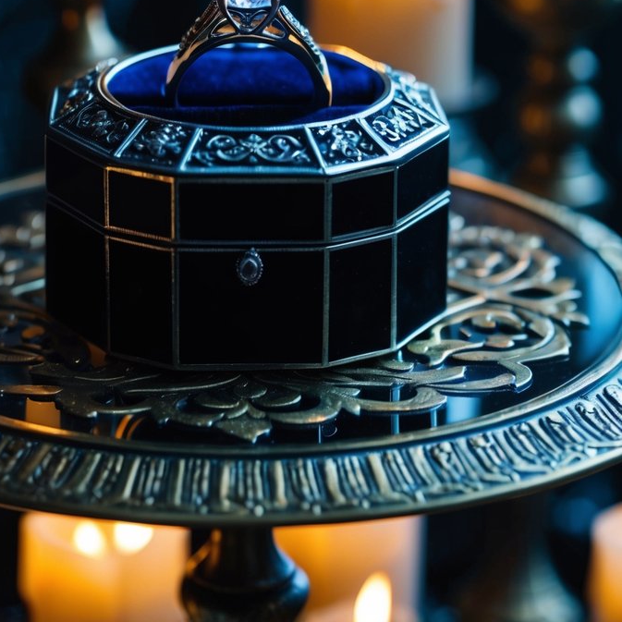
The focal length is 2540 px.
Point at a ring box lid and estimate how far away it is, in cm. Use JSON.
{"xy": [248, 115], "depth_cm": 35.0}
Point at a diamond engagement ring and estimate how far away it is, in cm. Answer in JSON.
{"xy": [247, 25], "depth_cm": 34.8}
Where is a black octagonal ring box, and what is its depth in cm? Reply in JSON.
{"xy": [245, 210], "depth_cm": 33.5}
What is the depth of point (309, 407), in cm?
33.7
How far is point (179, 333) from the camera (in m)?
0.34
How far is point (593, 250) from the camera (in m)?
0.39
